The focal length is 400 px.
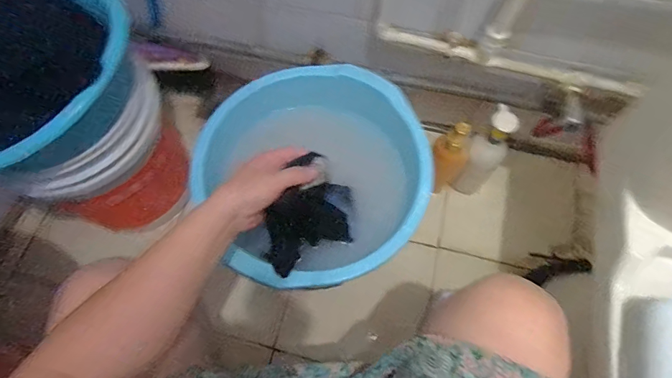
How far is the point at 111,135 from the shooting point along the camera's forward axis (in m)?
0.610

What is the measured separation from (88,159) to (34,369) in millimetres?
352

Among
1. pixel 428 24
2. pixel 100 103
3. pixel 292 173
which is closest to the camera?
pixel 292 173

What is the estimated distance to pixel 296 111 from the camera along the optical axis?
708 millimetres

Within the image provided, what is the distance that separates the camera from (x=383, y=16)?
2.324 feet

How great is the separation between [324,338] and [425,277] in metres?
0.265

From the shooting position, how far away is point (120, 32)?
560 mm

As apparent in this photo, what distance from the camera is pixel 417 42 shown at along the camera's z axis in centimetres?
74.2

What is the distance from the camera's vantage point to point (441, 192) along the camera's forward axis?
950 mm

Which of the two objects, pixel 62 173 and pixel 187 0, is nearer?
pixel 62 173

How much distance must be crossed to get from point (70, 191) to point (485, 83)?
0.785 meters

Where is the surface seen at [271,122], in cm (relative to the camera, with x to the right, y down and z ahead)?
(-11.1, -11.4, 69.5)

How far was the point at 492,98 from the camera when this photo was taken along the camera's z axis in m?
0.842

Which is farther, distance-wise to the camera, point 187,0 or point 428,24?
point 187,0

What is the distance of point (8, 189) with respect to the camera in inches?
21.85

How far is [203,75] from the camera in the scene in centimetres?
105.1

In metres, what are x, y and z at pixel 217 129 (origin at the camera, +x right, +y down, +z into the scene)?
(-0.186, -0.093, 0.635)

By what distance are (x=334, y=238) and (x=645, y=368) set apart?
15.93 inches

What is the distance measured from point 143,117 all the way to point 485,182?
73.0 cm

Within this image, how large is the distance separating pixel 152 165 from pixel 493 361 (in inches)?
39.08

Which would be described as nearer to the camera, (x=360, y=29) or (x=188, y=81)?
(x=360, y=29)

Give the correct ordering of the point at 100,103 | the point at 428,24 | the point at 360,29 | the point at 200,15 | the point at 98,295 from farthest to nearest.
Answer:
the point at 200,15, the point at 360,29, the point at 428,24, the point at 100,103, the point at 98,295

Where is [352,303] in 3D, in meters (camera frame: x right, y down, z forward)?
(0.037, 0.259, 0.912)
